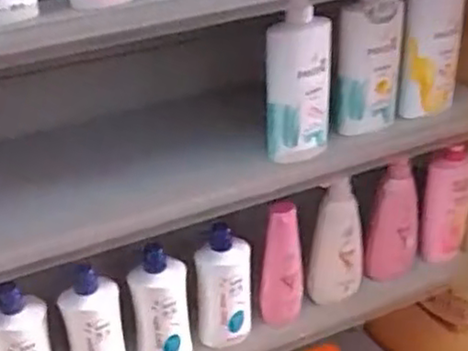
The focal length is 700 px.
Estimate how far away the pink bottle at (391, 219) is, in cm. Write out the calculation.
Endpoints: (399, 159), (389, 279)
Actual span ≈ 22.7 cm
Span in pixels = √((399 - 389)² + (279 - 159)²) = 120 px
Distance from the camera = focal length × actual span / span in pixels = 700 × 22.7 / 120 = 132.4 cm
